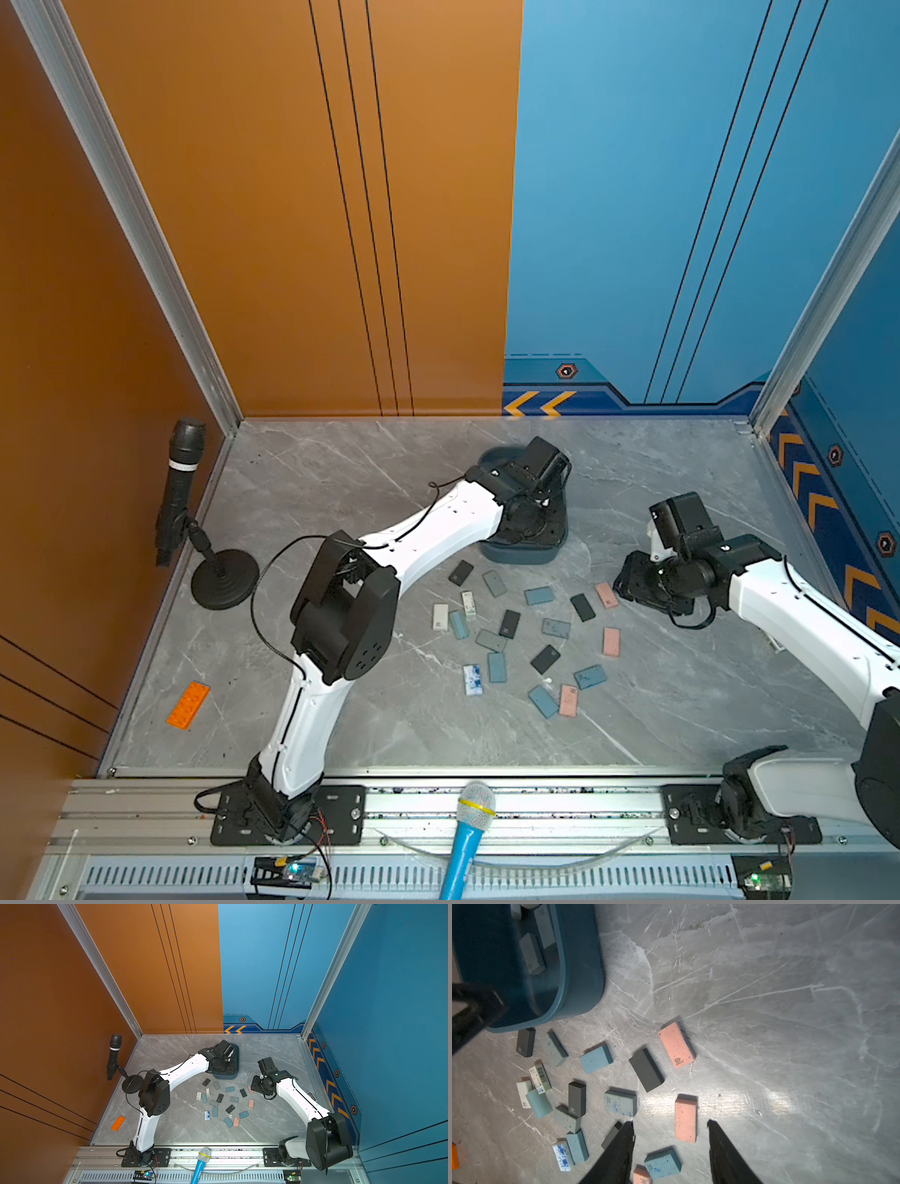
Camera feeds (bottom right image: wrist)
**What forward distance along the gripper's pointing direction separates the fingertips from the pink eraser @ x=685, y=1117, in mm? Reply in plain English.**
To be level with the pink eraser @ x=685, y=1117, the gripper must still advance 62 millimetres.

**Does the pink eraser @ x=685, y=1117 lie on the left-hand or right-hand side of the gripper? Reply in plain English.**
Compared with the jaws, the pink eraser @ x=685, y=1117 is off to the right.

